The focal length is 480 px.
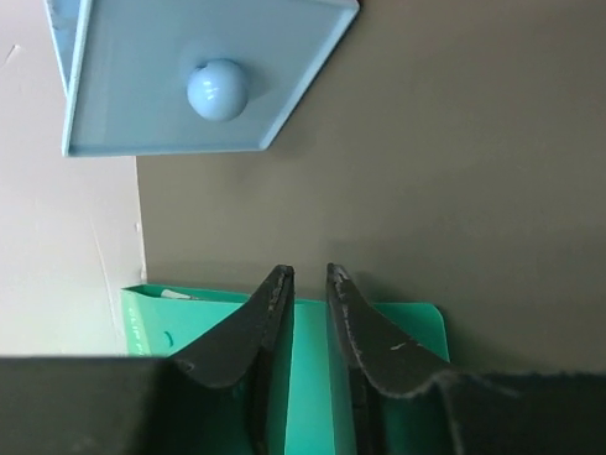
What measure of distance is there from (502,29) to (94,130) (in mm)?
119

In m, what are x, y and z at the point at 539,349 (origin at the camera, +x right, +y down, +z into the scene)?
(0.054, 0.028, 0.109)

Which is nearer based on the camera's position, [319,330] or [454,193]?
[454,193]

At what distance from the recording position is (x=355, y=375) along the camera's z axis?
71mm

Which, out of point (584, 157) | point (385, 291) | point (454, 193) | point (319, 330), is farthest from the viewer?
point (319, 330)

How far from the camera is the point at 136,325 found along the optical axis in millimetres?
285

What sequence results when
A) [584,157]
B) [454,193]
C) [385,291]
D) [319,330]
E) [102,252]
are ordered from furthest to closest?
[102,252] > [319,330] > [385,291] > [454,193] > [584,157]

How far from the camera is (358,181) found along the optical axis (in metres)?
0.152

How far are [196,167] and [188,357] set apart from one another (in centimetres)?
17.9

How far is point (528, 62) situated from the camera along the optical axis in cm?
10.6

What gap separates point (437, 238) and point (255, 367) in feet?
0.235

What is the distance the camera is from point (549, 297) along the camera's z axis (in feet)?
0.349

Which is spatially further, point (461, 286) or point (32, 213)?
point (32, 213)

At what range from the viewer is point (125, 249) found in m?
0.318

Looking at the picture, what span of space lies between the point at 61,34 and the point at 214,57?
0.075 metres

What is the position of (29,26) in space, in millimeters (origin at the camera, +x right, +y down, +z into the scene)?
(-167, -123, 290)

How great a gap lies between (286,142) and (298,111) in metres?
0.013

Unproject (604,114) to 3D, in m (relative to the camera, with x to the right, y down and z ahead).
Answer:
(0.060, -0.023, 0.095)

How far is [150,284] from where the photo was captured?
0.313 meters

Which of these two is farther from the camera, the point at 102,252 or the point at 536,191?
the point at 102,252

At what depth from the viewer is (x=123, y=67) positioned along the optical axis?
0.132 m

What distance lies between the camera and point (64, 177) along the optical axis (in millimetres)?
298

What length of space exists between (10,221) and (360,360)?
27.0 centimetres
